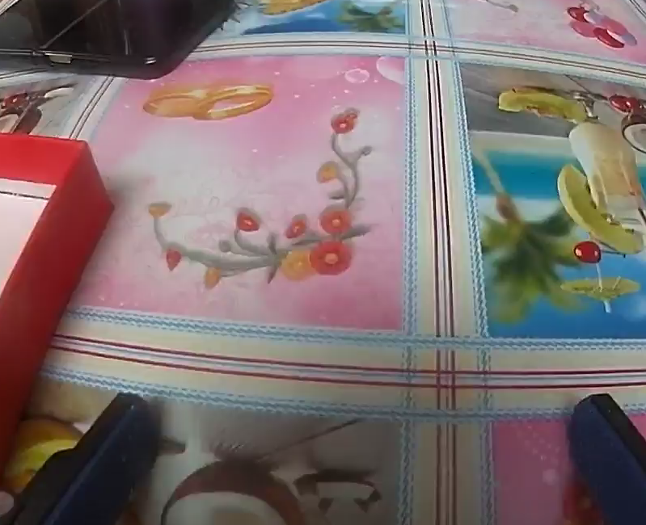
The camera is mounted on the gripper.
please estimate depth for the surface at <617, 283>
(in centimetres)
12.7 centimetres
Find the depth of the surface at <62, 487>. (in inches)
2.8 inches
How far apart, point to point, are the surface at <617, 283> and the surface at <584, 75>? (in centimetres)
11.1 centimetres
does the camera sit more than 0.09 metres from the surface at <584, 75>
yes
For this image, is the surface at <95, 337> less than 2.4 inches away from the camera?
no
